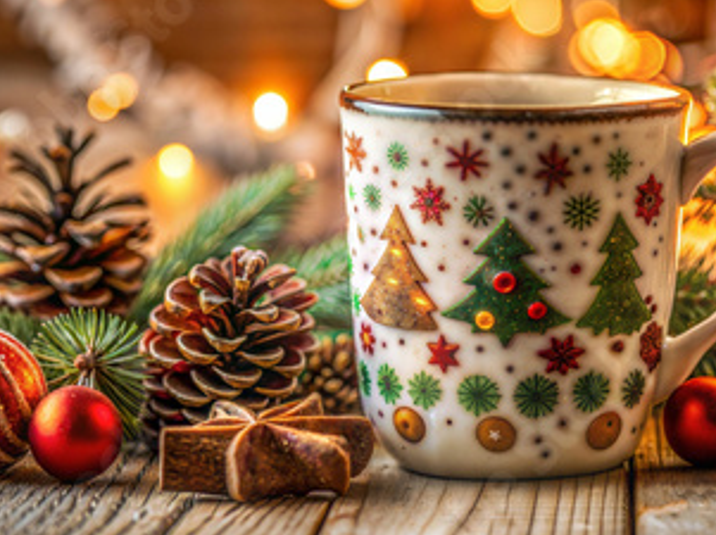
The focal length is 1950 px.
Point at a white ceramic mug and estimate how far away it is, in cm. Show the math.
Location: (531, 265)
Endpoints: (398, 460), (650, 84)
Span in the image = √((650 - 398)² + (460 - 84)²) = 453 px
Real span ≈ 11.1 cm
Distance from the camera = focal length × real span / span in the image = 1950 × 11.1 / 453 = 47.8 cm
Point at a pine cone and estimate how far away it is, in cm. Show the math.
Location: (224, 341)
Endpoints: (141, 417), (300, 279)
Span in the image = √((300 - 141)² + (417 - 279)²) = 211 px
Real span ≈ 5.5 cm
Distance from the camera = focal length × real span / span in the image = 1950 × 5.5 / 211 = 50.8 cm
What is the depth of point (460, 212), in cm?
47.0
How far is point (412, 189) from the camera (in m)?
0.474
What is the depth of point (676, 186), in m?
0.487
